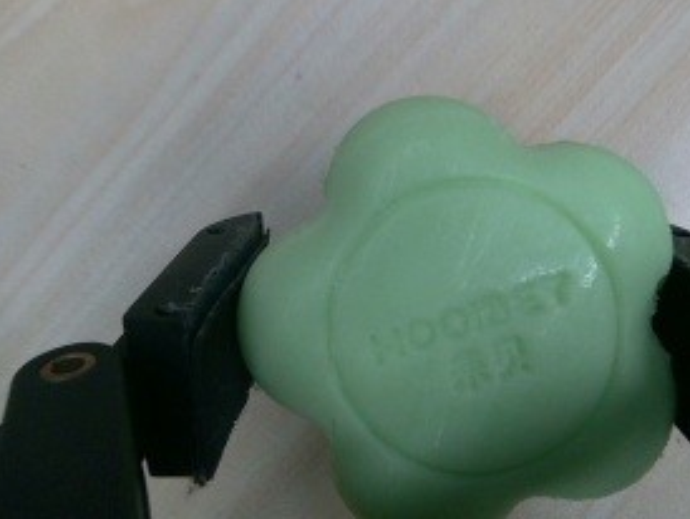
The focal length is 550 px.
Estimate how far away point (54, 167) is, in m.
0.133
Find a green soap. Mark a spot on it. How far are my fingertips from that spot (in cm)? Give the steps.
Where the fingertips would meet: pixel (439, 253), depth ~ 11.4 cm
Green soap: pixel (446, 311), depth ~ 7.3 cm
Forward = object depth - fingertip depth = 7.3 - 11.4 = -4.1 cm
Right of the fingertips ~ -0.2 cm
Down from the fingertips ~ 0.5 cm
Straight-line distance = sqrt(forward**2 + right**2 + down**2) = sqrt((-4.1)**2 + (-0.2)**2 + 0.5**2) = 4.1 cm
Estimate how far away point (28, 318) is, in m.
0.130
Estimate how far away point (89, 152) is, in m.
0.134
